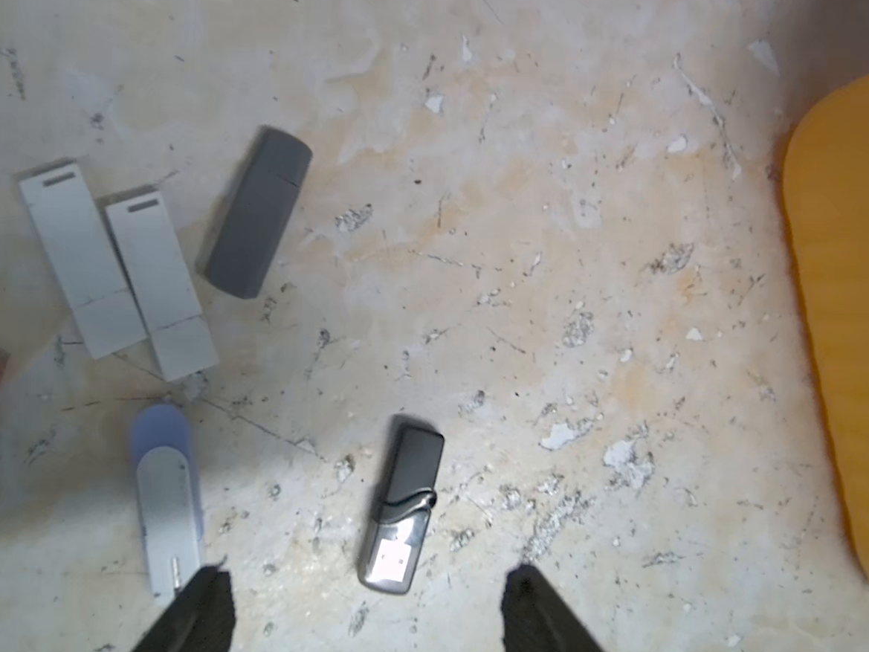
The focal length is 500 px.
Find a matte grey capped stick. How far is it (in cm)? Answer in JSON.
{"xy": [259, 212], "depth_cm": 16.8}
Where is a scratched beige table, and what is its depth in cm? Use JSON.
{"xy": [456, 90], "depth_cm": 19.3}
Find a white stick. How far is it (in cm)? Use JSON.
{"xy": [84, 261], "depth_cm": 15.8}
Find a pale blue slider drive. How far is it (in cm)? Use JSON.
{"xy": [166, 491], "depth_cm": 15.6}
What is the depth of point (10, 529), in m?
0.155
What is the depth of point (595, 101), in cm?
20.6
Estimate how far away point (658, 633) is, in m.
0.202
